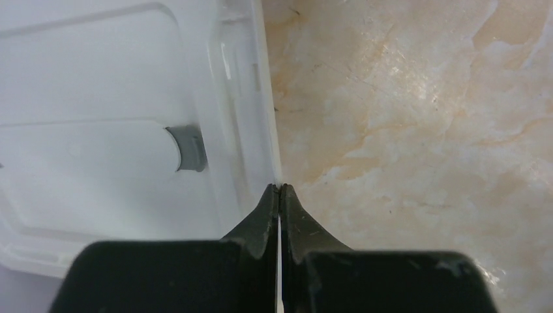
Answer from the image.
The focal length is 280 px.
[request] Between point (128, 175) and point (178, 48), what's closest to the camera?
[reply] Going with point (178, 48).
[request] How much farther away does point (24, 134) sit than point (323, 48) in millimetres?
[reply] That's about 52 millimeters.
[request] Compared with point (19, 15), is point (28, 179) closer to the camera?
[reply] no
